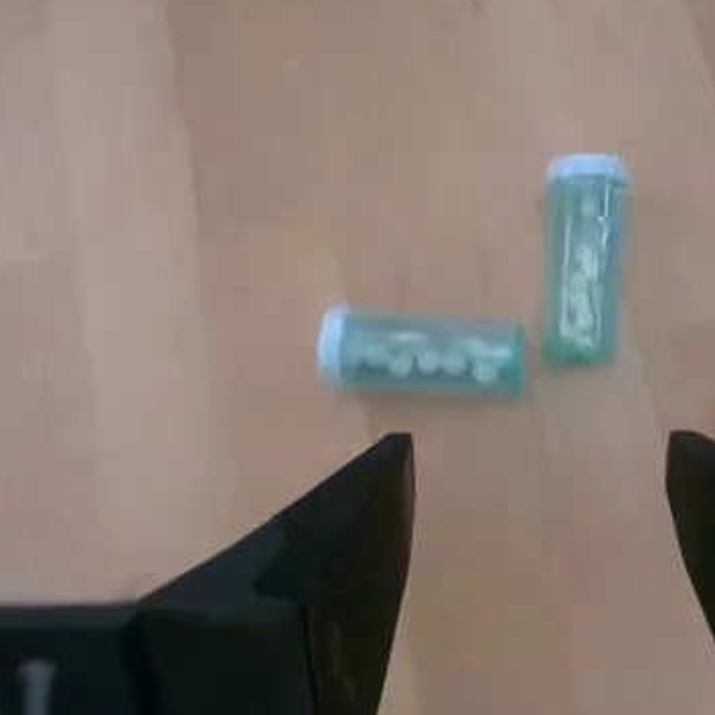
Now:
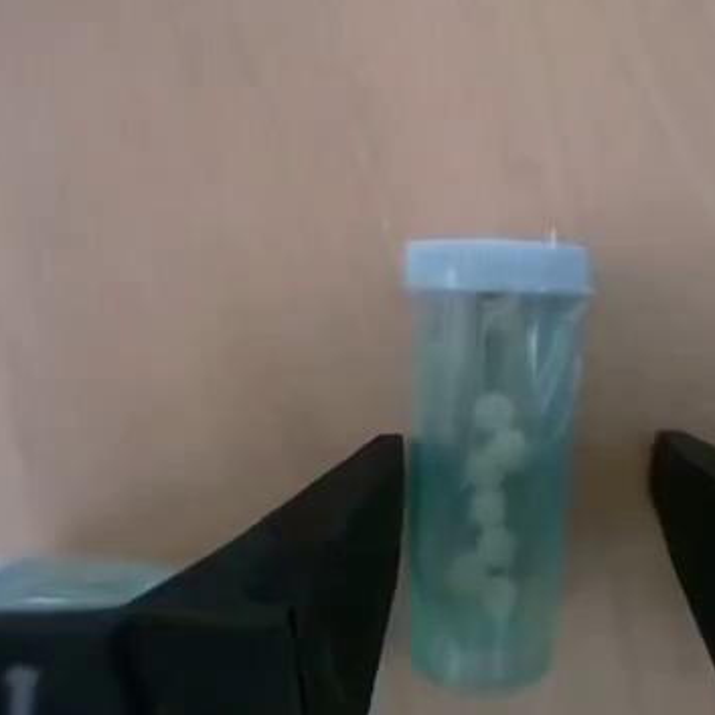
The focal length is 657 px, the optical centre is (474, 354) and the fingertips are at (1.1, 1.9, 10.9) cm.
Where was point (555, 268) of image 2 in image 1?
[612, 165]
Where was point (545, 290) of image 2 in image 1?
[606, 174]
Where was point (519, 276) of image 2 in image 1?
[596, 168]
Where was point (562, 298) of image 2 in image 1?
[613, 180]
